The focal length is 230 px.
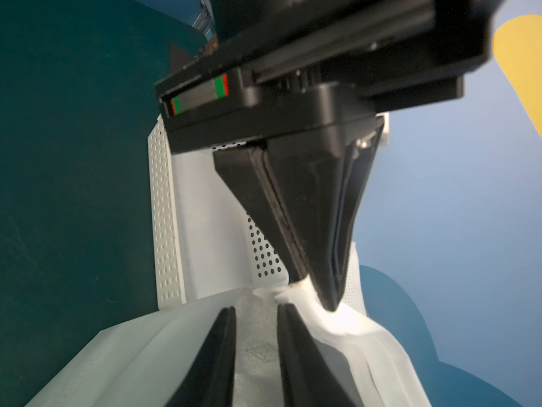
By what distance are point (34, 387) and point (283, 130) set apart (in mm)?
328

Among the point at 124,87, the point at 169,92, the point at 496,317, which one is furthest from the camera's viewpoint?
the point at 496,317

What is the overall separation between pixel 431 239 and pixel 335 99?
0.561m

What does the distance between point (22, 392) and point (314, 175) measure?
0.328 m

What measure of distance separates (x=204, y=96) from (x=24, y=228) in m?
0.303

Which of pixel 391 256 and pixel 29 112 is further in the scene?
pixel 391 256

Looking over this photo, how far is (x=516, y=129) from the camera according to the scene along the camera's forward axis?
17.53 inches

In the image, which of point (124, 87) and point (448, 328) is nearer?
point (124, 87)

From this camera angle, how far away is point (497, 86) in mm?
453

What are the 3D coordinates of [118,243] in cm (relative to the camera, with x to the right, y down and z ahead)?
(-21.5, 5.1, 30.7)

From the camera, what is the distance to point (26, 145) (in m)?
0.262

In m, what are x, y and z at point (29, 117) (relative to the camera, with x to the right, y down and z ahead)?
(-0.320, -0.106, 0.274)

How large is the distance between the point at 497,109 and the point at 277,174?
57.8 cm

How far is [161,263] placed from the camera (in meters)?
0.324

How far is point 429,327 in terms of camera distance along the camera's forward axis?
53.4 centimetres

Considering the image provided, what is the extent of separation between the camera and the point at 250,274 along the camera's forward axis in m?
0.476

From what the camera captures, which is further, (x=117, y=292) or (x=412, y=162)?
(x=412, y=162)

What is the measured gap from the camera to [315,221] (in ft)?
0.293

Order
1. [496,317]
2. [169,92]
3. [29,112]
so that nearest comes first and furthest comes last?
[169,92]
[29,112]
[496,317]

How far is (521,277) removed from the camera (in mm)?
458

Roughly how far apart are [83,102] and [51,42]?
105 millimetres

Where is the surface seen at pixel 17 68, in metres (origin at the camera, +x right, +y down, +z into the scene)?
(-0.351, -0.174, 0.282)

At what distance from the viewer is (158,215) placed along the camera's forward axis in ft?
1.141
